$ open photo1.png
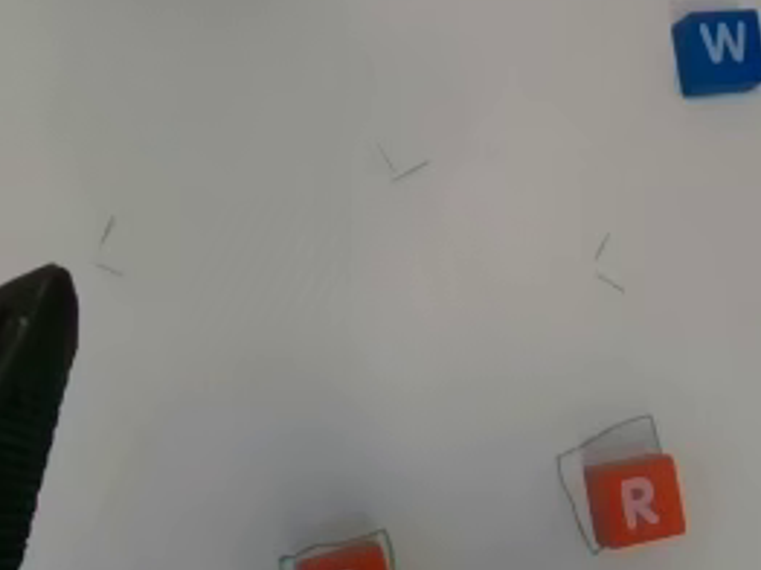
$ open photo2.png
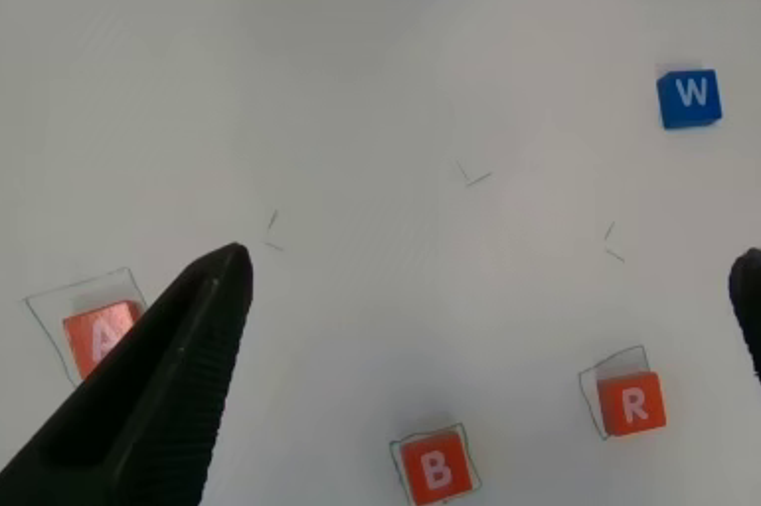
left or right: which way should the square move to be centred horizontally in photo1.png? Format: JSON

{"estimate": "left"}

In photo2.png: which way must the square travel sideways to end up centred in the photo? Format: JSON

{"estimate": "left"}

